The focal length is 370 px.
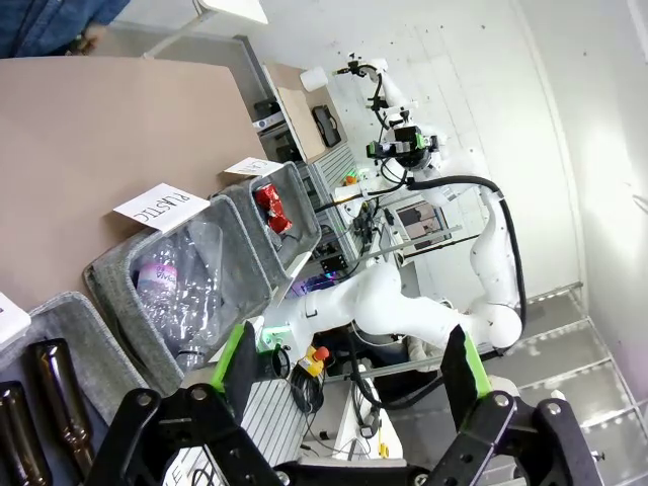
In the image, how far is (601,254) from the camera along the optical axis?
110.90 inches

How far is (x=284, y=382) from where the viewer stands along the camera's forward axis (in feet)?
3.421

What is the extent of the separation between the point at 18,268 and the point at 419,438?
3007 mm

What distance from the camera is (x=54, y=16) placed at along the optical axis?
1.297ft

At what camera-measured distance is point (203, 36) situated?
2507 millimetres

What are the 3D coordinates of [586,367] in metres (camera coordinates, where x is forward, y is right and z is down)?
(2.669, 2.440, 1.101)

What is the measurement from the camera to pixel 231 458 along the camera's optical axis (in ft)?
0.246

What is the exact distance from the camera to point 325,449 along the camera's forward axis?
1067 millimetres

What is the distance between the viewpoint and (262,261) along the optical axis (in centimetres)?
73.1

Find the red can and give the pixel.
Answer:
(270, 206)

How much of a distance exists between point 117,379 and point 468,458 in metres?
0.427

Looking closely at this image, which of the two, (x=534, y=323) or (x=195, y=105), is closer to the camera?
(x=195, y=105)

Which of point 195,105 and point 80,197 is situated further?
point 195,105

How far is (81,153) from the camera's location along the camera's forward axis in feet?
1.504

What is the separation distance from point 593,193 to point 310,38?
3162mm

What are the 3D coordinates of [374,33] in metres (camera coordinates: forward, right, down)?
(3.167, 0.492, -2.107)

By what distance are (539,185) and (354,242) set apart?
2.330 m

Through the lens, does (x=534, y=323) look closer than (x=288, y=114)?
No
